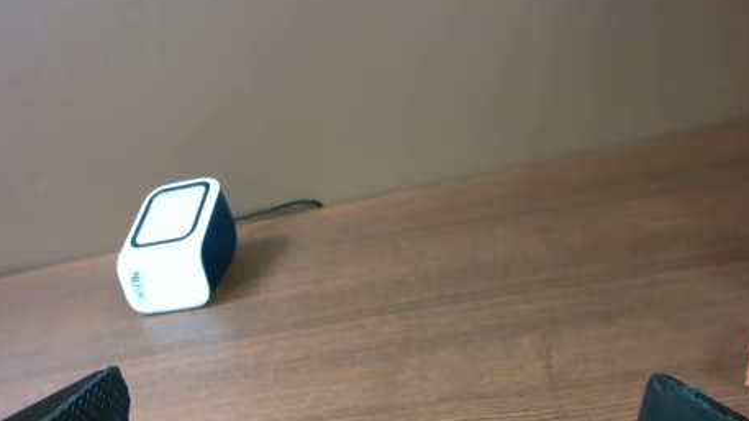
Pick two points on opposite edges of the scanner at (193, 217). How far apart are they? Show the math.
True size ≈ 10.7 cm
Edges: (166, 186), (231, 261)
Size in pixels = √((231 − 166)² + (261 − 186)²) = 99 px
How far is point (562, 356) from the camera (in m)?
0.34
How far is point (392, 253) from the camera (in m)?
0.51
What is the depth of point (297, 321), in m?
0.45
